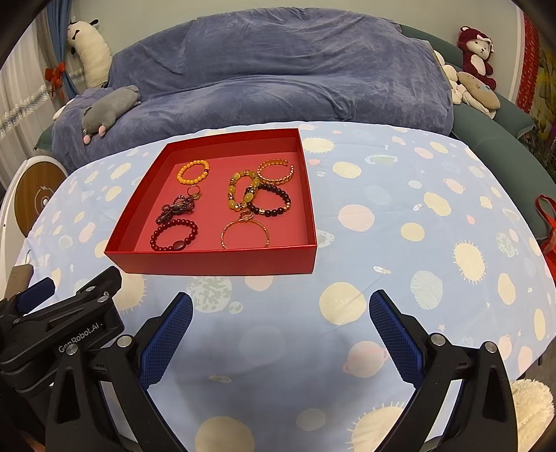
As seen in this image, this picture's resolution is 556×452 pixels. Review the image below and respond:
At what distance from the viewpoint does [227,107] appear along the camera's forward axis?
801mm

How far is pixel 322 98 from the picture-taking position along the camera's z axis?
0.798 m

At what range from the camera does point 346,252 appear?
23.7cm

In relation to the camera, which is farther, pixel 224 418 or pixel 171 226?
pixel 171 226

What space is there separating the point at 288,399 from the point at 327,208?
22.7cm

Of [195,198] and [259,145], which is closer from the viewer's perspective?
[195,198]

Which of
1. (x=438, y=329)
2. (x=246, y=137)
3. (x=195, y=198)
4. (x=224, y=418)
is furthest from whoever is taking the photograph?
(x=246, y=137)

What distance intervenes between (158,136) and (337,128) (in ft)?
2.586

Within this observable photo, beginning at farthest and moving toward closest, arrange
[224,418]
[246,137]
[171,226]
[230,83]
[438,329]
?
[230,83]
[246,137]
[171,226]
[438,329]
[224,418]

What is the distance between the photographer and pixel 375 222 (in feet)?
0.861

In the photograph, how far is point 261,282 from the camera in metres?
0.221

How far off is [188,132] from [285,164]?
0.695 meters

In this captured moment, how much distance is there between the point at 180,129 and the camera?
32.29 inches

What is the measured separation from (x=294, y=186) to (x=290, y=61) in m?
1.070

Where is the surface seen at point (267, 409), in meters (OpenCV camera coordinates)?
(-0.009, 0.155, 0.137)

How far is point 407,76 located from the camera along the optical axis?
2.705 feet

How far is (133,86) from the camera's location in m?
0.973

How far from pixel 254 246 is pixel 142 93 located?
1522 millimetres

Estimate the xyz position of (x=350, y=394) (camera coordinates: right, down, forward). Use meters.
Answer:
(0.062, 0.144, 0.140)

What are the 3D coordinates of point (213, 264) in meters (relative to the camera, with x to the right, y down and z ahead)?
(-0.063, 0.037, 0.207)

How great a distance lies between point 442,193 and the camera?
29.4cm

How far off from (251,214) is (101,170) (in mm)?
494

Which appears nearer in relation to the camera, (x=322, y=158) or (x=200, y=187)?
(x=200, y=187)
